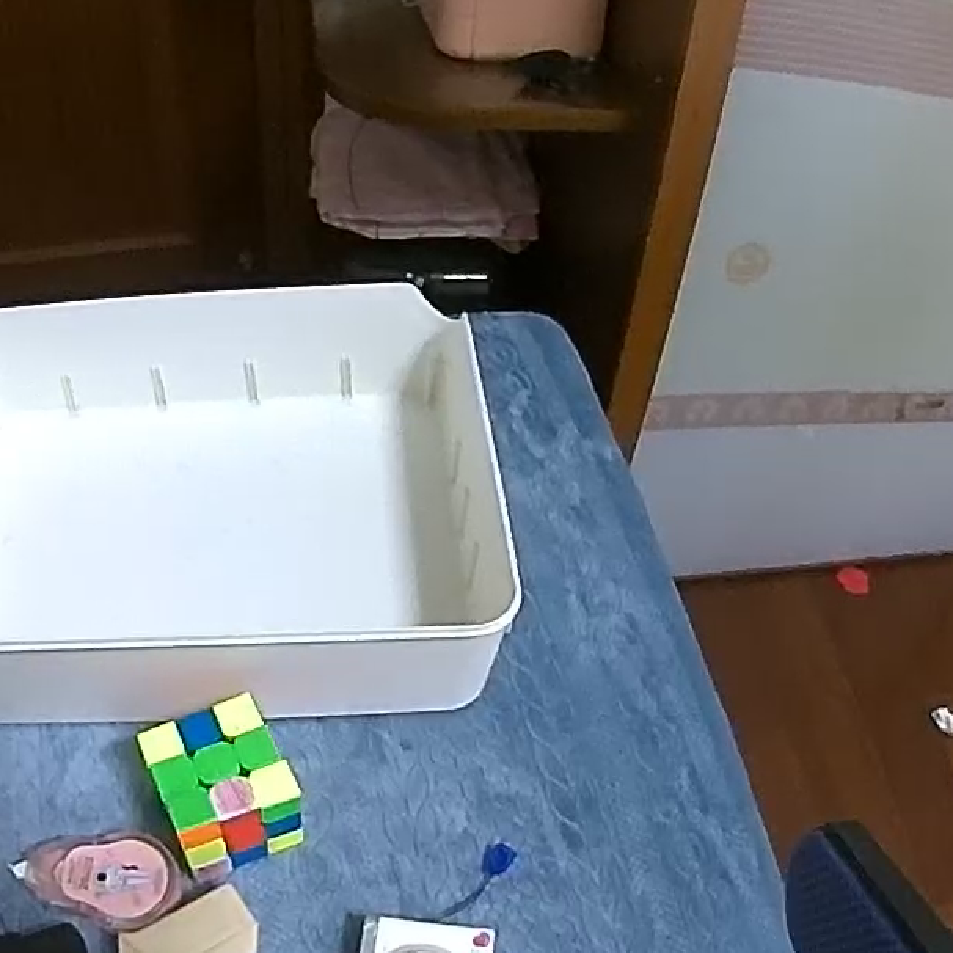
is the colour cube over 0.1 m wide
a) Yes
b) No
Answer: b)
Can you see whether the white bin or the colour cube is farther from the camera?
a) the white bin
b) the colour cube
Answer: a)
